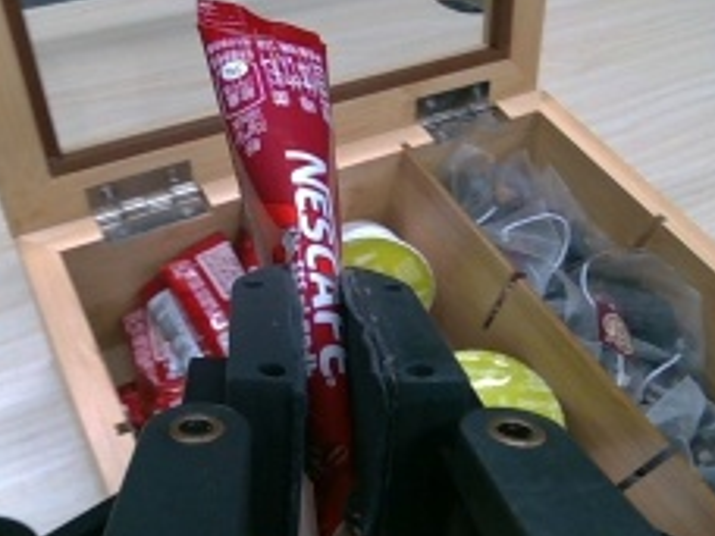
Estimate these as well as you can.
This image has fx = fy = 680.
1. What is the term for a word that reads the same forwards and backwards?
A palindrome.
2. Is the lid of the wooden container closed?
No, the lid of the wooden container is open.
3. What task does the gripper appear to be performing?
The gripper appears to be picking up or placing a red Nescafé stick at a wooden box.
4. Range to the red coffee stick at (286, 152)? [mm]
110 millimeters
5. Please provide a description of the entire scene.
A dark gripper holds a red Nescafé stick in front of an open wooden box with a clear window in its lid. The box is divided into compartments that hold red packets, round items with yellow-green tops, and translucent bags with strings. It rests on a pale surface with a wood-grain appearance.
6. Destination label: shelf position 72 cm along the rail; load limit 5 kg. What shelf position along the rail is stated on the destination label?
The stated shelf position is 72 cm along the rail.
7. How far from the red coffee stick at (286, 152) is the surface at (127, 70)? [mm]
321 millimeters
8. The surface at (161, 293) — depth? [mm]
235 millimeters
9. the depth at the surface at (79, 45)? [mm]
396 millimeters
